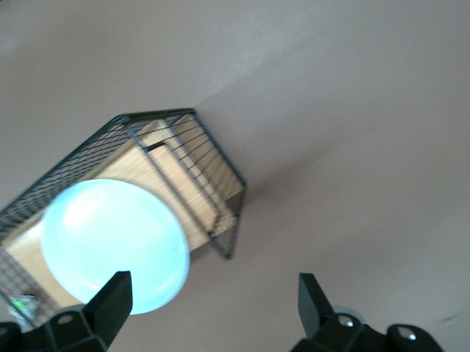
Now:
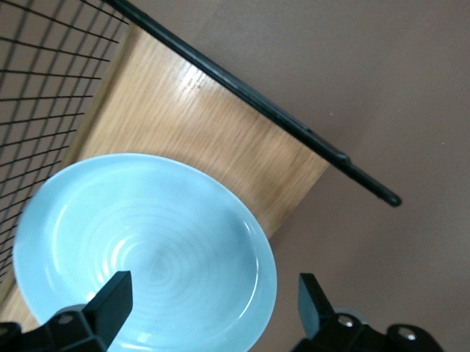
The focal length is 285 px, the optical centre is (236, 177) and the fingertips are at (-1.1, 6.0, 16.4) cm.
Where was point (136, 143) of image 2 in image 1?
[120, 176]
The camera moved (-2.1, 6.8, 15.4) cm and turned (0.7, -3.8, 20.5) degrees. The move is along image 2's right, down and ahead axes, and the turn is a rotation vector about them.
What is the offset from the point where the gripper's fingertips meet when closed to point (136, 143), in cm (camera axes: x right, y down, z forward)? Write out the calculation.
Same point in image 1: (120, 176)
Lens distortion: small
Without the rotation = (120, 176) rotated by (-0.7, 3.8, -20.5) degrees = (148, 216)
Disparity in y = 216 - 143 = 73 px
Pixels from centre = 216 - 177 = 39 px
Depth = (focal length × move down - pixels from centre × move ahead) / disparity = (285 × 6.8 - 39 × 15.4) / 73 = (1938 - 600.6) / 73 = 1337.4 / 73 = 18.3 cm
Right of the camera = (x - centre x) × depth / focal length = (136 - 236) × 18.3 / 285 = -6.4 cm
Down from the camera = (y - centre y) × depth / focal length = (143 - 177) × 18.3 / 285 = -2.2 cm
From the fingertips = (right, down, depth) - fingertips = (-6.4, -2.2, 18.3) - (-1.1, 6.0, 16.4) = (-5.3, -8.2, 1.9) cm
If I closed now, would that point be between the fingertips? no
